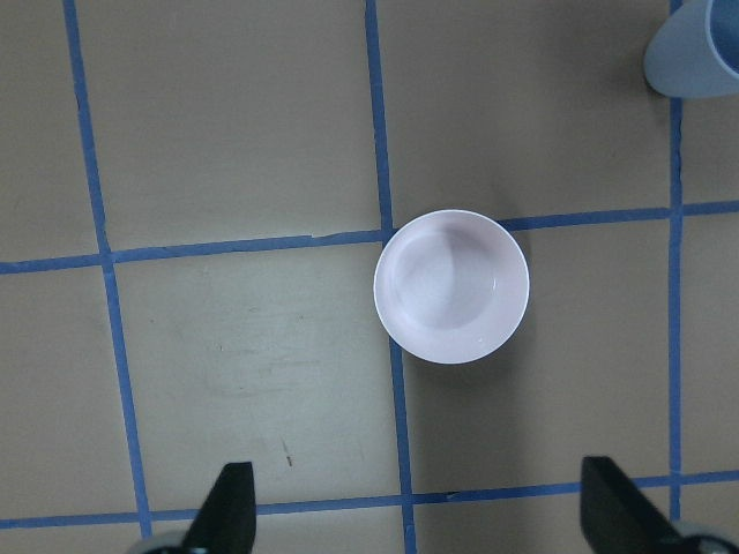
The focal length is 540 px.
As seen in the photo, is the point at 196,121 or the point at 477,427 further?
the point at 477,427

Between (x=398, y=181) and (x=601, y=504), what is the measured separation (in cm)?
34.2

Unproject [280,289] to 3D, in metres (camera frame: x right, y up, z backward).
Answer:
(-0.079, -0.009, -0.458)

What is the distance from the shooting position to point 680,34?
1.185ft

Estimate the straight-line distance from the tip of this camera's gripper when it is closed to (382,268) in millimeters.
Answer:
280

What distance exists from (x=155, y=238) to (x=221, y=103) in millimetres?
126

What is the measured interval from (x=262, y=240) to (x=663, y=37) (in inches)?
13.51

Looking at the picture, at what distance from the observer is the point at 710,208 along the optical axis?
1.453ft

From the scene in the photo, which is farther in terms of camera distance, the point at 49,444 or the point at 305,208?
the point at 49,444

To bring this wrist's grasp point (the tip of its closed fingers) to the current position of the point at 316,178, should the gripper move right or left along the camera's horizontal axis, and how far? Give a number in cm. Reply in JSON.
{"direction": "left", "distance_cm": 5.9}

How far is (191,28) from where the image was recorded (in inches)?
16.88

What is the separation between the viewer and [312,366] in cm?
46.7

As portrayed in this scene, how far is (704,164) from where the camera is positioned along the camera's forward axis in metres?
0.438

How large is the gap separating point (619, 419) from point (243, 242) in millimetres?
361

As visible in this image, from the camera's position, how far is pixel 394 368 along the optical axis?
1.531 ft

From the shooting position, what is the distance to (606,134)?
1.430 ft

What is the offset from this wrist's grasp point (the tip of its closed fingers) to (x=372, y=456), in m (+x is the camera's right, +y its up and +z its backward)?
(-0.013, -0.101, -0.318)

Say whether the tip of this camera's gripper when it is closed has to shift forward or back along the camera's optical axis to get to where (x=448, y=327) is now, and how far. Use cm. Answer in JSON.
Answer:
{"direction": "forward", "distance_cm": 29.6}

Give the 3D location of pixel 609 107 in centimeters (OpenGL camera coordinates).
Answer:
(19.1, 13.9, -43.3)

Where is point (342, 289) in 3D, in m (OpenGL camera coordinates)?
(-0.026, -0.009, -0.458)

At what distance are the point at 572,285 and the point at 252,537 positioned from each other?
0.375m

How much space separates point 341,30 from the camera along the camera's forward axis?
0.427 m

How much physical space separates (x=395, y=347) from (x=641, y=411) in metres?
0.223

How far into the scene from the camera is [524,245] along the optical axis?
0.450m

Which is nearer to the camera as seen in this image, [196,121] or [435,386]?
[196,121]
